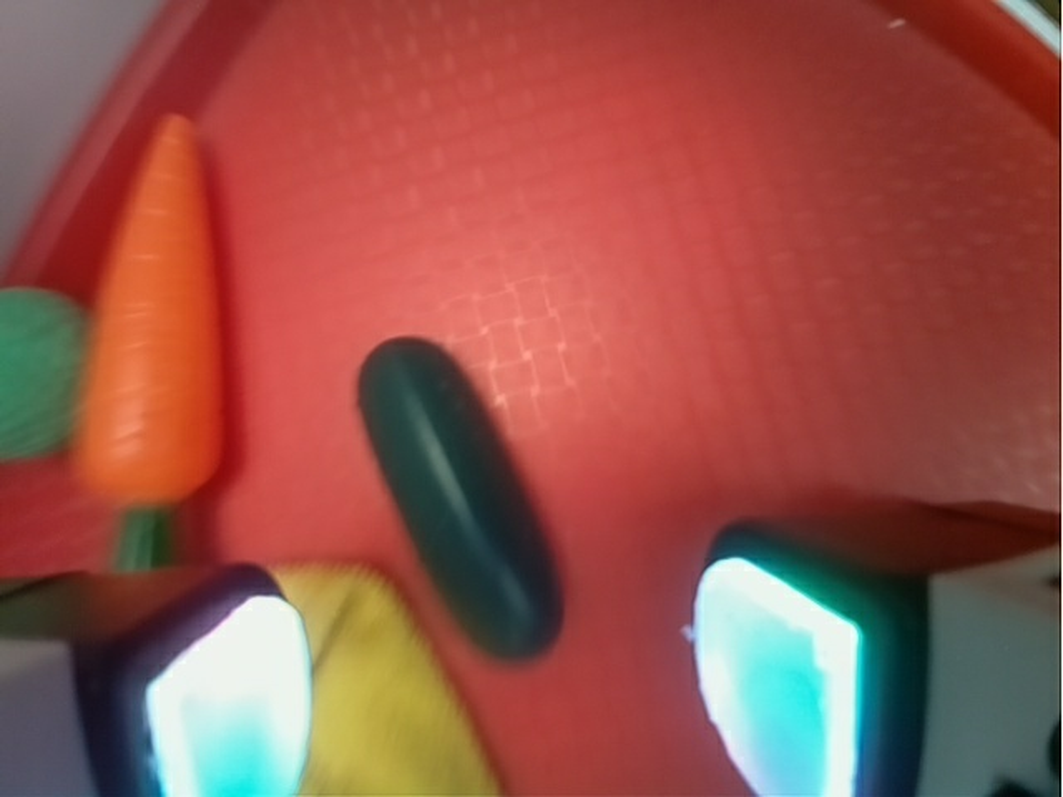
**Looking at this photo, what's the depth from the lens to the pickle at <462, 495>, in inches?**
~4.3 inches

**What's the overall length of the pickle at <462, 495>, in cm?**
~7.2 centimetres

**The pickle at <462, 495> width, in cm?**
~2.5 centimetres

